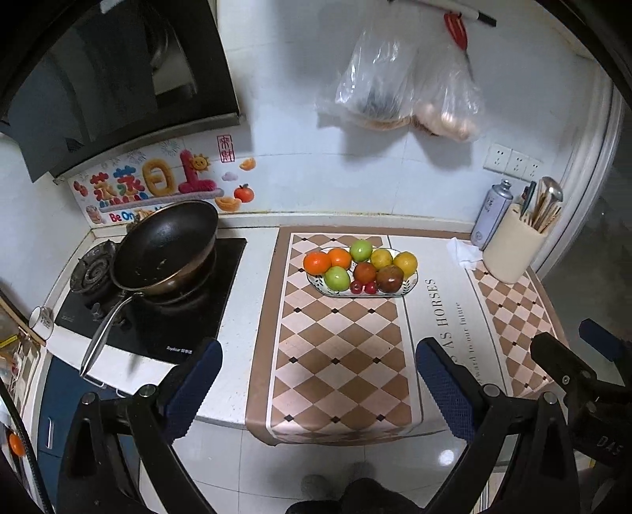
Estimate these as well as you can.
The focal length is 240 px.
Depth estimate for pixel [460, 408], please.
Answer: About 7 cm.
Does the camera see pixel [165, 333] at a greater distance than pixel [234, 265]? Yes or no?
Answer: No.
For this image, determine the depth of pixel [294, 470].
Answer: About 82 cm.
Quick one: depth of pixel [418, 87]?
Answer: About 39 cm.
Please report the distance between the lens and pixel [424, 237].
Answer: About 70 cm.
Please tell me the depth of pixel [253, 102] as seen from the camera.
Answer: About 46 cm.
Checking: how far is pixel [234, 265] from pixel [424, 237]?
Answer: About 57 cm.
